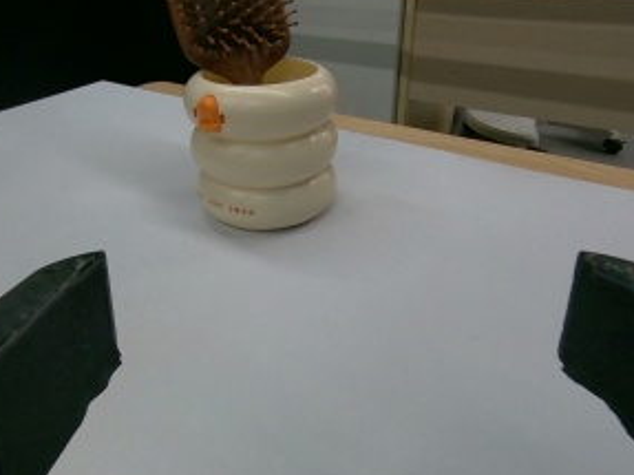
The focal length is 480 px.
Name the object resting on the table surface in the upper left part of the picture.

It is a cream-coloured, ringed cup with an orange beak on its side.

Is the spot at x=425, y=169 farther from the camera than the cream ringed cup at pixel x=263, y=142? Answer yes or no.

Yes

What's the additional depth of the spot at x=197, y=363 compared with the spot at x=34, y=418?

Approx. 16.8 centimetres

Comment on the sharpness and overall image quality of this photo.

The photo is somewhat soft and grainy, with little fine detail.

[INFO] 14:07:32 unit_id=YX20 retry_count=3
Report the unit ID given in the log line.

The unit ID is YX20.

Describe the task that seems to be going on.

The open gripper seems to be either about to take the hairbrush out of the cup or to have just put it in, though a single photo doesn't show which.

